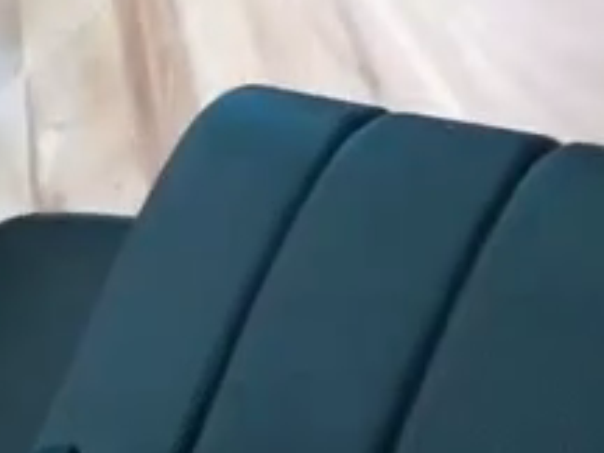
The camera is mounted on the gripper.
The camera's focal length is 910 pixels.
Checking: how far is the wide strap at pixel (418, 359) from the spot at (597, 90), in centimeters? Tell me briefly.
About 9.8cm, straight-line.
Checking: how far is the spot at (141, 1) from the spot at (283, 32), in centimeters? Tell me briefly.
About 7.8cm, straight-line.
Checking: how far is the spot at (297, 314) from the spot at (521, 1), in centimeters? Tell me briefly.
About 11.7cm, straight-line.
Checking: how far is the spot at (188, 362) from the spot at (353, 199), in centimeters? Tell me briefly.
About 3.1cm, straight-line.
